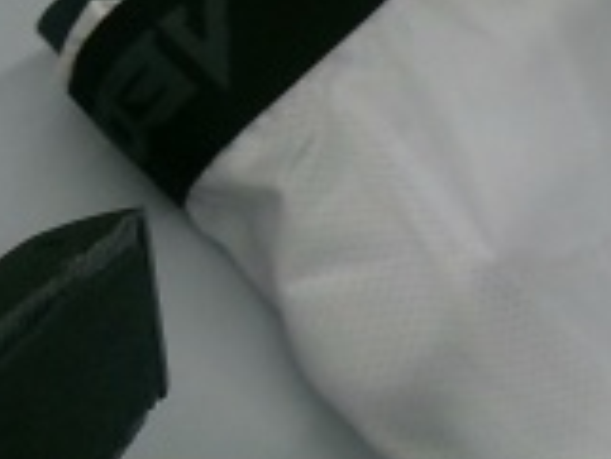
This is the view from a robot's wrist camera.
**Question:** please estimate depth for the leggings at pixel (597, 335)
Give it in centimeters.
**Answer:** I'd say 19.4 centimeters.

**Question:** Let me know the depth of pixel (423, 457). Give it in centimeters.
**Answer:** About 17.8 centimeters from the camera.

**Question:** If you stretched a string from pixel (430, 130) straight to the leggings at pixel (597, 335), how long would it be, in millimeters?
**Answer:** It's about 66 millimeters.

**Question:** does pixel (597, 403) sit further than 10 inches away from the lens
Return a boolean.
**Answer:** false

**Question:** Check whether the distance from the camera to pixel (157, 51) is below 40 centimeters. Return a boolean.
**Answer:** true

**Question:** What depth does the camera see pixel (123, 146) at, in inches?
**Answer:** It's about 7.7 inches away.

